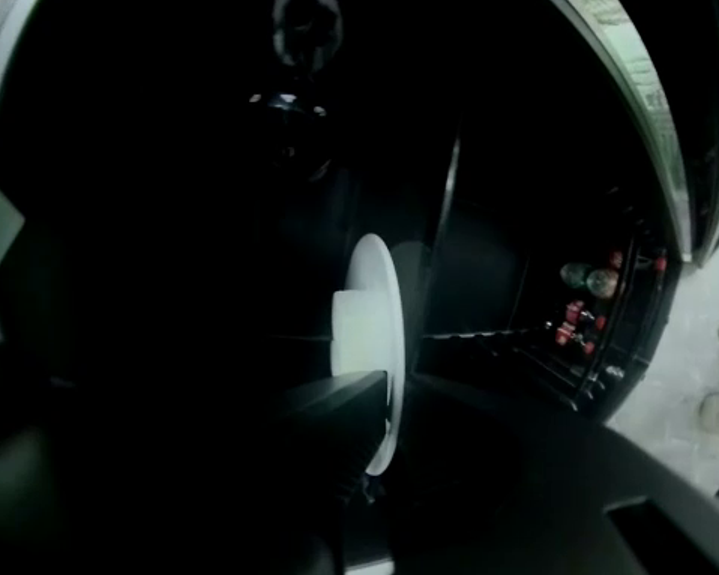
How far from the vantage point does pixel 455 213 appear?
0.350 meters

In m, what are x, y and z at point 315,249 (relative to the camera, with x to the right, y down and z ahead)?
(-0.064, -0.054, 0.330)

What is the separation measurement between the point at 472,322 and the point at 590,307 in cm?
29.0

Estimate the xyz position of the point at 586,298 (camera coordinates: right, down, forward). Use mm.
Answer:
(506, 37, 363)

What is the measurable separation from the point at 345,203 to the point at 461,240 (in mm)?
216

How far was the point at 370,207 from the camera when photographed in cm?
31.2

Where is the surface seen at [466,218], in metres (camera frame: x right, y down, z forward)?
(0.185, -0.121, 0.356)

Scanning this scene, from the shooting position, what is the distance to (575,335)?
384 millimetres

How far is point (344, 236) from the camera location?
0.327m

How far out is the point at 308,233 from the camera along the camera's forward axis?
31.9 cm

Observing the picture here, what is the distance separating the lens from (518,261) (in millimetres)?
408

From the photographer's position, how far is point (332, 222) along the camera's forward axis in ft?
1.040

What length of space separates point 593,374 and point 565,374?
2.42 inches

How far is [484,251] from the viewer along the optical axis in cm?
38.7

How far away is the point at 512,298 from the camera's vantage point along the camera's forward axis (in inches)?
17.36
